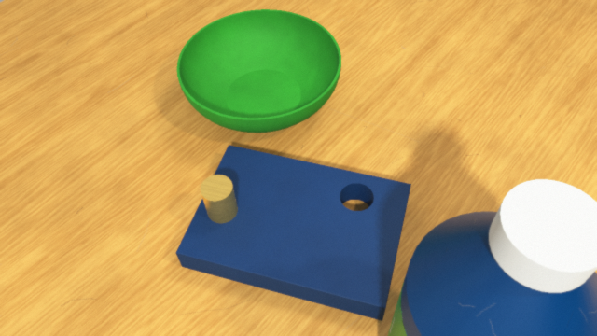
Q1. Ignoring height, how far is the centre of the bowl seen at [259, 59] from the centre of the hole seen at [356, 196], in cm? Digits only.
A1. 12.3

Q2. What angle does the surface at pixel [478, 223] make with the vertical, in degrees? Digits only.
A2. 35

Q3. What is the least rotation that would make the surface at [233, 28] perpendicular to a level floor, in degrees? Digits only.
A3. 18

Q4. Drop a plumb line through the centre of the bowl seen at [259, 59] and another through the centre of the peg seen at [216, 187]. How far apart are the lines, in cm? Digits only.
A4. 11.5

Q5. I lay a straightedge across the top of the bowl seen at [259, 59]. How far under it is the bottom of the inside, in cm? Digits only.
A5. 3.5

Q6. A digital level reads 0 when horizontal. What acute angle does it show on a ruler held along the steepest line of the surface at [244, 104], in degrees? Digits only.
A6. 0

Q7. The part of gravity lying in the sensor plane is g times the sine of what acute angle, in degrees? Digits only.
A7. 38

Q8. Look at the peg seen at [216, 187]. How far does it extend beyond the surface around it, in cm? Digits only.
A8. 2.4

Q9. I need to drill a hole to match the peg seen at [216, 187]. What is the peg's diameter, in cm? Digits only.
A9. 1.9

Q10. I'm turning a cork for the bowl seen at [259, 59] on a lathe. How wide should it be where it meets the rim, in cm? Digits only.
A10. 11.4

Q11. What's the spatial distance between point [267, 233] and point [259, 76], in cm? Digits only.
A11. 15.3

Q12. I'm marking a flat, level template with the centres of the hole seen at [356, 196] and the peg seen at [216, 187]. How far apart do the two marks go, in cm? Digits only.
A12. 8.3

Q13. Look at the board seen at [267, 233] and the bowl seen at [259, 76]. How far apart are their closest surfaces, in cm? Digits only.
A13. 1.1

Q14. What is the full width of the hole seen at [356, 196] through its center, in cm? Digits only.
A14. 2.1

